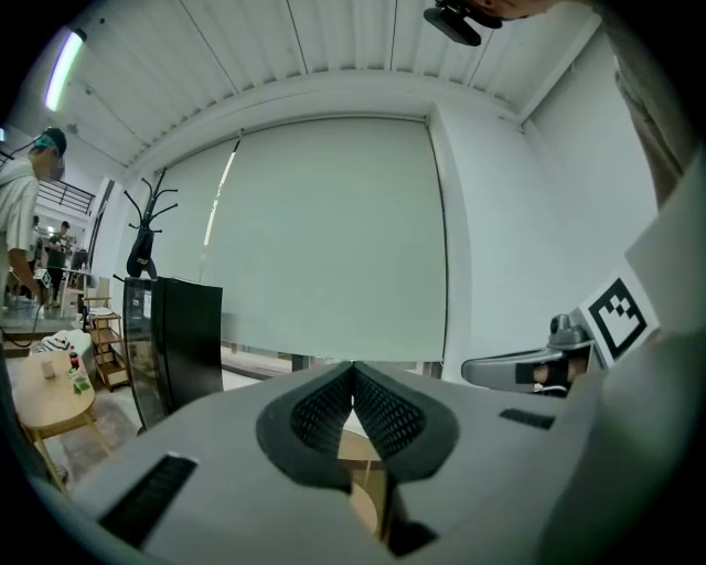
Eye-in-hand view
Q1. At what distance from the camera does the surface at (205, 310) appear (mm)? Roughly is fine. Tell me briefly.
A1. The camera is 656 millimeters from the surface at (205, 310).

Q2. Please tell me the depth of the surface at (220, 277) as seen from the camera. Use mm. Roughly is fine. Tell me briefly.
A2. 1007 millimeters.

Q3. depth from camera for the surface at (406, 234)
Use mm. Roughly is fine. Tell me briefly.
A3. It's roughly 975 millimeters from the lens.

